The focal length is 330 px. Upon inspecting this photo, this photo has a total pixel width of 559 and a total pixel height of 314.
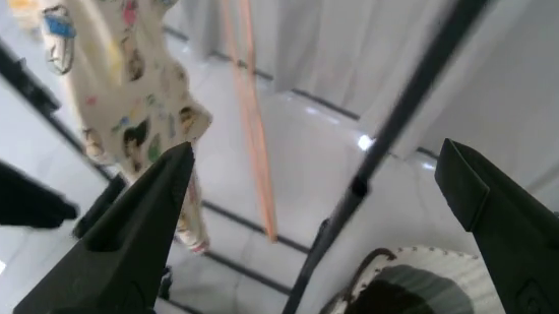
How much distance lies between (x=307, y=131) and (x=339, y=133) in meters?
0.126

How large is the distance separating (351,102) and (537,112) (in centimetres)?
58.1

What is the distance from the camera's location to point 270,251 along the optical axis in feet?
3.482

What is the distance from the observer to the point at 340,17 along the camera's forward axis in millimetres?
1019

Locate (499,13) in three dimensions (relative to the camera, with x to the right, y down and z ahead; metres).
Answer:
(0.508, -0.331, 0.735)

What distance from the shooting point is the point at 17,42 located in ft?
4.605

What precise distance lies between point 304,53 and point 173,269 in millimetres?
857

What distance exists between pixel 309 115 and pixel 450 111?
0.505 metres

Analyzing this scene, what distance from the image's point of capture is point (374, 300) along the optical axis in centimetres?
94.9

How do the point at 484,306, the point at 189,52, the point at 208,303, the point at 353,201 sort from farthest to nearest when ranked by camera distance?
the point at 189,52
the point at 208,303
the point at 484,306
the point at 353,201

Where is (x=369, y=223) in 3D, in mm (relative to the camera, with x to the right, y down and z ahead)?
(307, 225, 1111)

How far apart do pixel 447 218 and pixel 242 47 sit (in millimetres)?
1010

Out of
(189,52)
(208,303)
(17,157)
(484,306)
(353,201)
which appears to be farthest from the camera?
(189,52)

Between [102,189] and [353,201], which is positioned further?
[102,189]

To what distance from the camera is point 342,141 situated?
1.247 m

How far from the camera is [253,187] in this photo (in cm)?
115.7

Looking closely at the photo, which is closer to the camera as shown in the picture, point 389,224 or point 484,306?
point 484,306

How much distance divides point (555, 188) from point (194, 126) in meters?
1.136

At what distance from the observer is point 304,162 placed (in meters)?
1.206

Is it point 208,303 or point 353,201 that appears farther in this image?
point 208,303

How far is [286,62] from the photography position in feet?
3.992

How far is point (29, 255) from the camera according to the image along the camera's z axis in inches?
41.01

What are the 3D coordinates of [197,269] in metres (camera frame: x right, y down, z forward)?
(-0.254, 0.352, 1.032)
